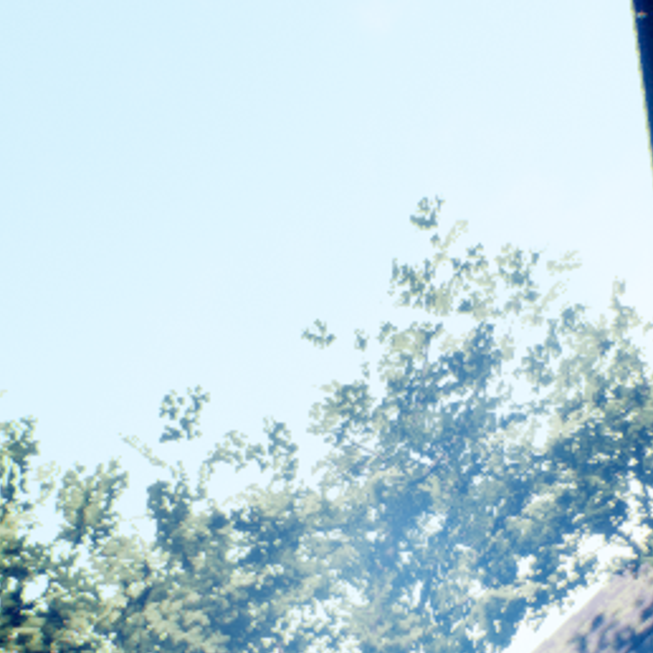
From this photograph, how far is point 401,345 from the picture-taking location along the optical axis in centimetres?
1414

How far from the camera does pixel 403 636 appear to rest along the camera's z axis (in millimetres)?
10665

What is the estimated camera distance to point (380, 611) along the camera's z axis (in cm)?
1302

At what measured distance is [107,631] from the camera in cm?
1133

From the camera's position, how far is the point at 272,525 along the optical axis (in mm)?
13420

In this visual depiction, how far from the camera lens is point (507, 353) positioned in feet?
47.1

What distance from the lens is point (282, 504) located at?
13.6 m

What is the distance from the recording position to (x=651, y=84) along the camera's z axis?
724 cm
